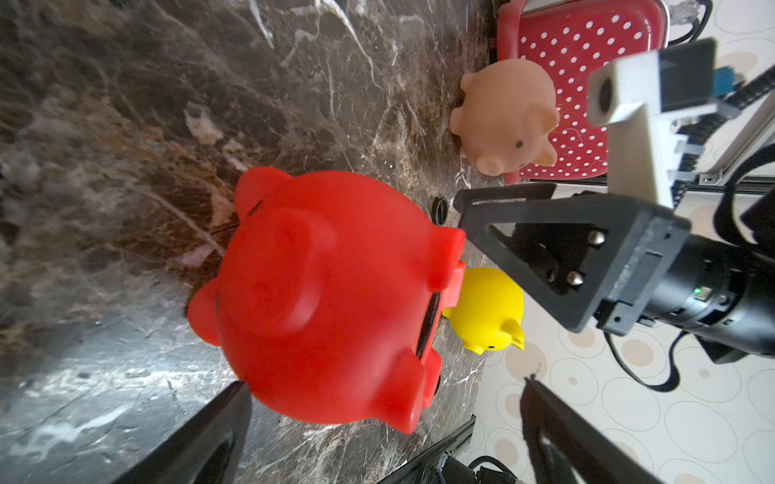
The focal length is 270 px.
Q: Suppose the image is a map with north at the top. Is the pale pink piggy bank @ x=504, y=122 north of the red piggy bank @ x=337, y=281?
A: yes
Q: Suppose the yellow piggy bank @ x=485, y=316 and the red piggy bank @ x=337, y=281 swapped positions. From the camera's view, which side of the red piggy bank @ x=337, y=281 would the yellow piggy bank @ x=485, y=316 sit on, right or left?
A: left
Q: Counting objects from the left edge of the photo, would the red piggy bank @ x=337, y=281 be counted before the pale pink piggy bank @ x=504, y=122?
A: yes
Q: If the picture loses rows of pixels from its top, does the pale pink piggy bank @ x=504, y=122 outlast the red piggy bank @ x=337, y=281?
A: no
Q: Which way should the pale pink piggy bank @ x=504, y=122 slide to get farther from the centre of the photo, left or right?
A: right
